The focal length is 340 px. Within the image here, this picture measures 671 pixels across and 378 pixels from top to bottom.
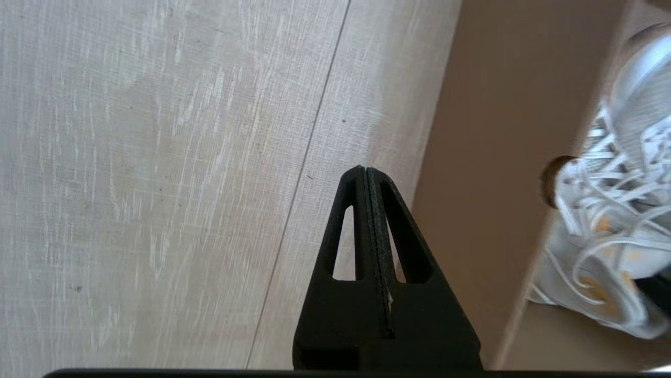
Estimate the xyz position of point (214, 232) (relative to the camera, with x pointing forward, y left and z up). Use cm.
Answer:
(24.4, 8.7, -2.8)

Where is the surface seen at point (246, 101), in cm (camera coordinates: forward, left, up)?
(22.2, 5.8, 6.1)

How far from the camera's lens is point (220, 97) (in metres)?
0.216

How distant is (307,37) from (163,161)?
124 millimetres

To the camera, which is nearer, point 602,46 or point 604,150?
point 602,46

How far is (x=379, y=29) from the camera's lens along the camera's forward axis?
236 millimetres

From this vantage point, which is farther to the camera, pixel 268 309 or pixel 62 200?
pixel 268 309

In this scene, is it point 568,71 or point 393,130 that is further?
point 393,130

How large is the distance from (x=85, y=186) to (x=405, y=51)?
0.759 ft

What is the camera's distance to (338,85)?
23.9 centimetres

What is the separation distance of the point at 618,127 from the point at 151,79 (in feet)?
1.150

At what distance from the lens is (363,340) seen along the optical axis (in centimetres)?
6.8

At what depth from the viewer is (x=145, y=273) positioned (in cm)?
23.7

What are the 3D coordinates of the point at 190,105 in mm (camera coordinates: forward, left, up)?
(211, 91, 55)

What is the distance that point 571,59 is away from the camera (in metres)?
0.167

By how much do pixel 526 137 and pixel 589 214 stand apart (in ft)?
0.404

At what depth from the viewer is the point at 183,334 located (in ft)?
0.860

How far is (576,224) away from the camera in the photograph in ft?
0.847

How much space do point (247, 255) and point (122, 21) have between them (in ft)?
0.554

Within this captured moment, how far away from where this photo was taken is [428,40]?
25.0cm

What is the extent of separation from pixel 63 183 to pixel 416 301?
0.223 metres
